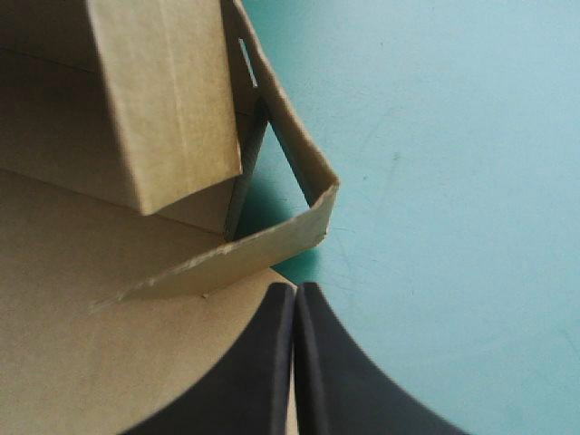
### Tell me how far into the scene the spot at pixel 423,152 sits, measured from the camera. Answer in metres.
0.402 m

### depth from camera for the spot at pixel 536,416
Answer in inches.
11.8 in

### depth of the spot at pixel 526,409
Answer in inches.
11.9 in

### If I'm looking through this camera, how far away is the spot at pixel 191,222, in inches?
13.9 in

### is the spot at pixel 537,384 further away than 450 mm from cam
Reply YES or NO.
NO

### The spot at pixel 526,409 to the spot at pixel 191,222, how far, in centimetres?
27.0 cm

